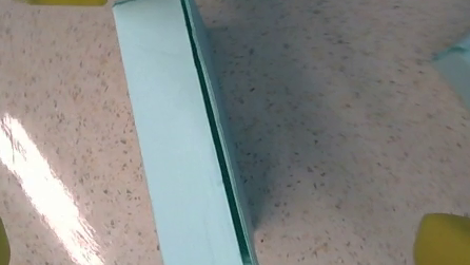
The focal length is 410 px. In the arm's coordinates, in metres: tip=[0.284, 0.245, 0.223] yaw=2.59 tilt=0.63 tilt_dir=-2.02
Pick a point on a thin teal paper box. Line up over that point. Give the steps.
Thin teal paper box: at (203, 227)
Going straight down, the gripper lands at: (226, 191)
Gap right in the image: about -0.012 m
Gap up in the image: about -0.017 m
Image right, in the arm's axes = (cos(yaw), sin(yaw)) = (cos(2.59), sin(2.59)) = (-0.852, 0.524)
Image up, in the arm's axes = (-sin(yaw), cos(yaw)) = (-0.524, -0.852)
Move = gap right * image right + gap up * image up = -0.012 * (-0.852, 0.524) + (-0.017) * (-0.524, -0.852) = (0.019, 0.008) m
New position = tip + move = (0.284, 0.245) + (0.019, 0.008) = (0.303, 0.253) m
Length of the move = sqrt(0.019^2 + 0.008^2) = 0.021 m
Lined up already (within 0.02 m)? 0.021 >= 0.02, so no
